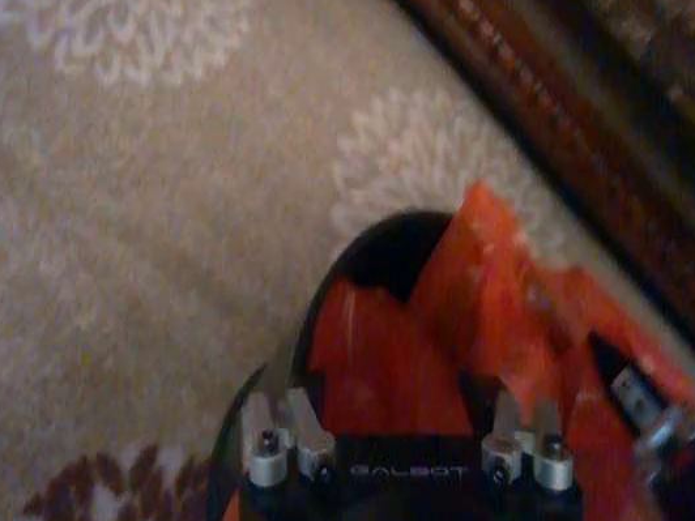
| lens-to-point at 242,162 distance | 21 in |
| the point at 342,286 distance from lens | 9 in |
| deeper object, the point at 9,77 vs the point at 608,214 | the point at 608,214 |
| lens-to-point at 375,18 distance | 28 in |
| camera-to-point at 277,222 distance | 21 in |
| the point at 35,457 distance from lens | 15 in |
| the point at 277,222 to the point at 35,457 straight line | 11 in |
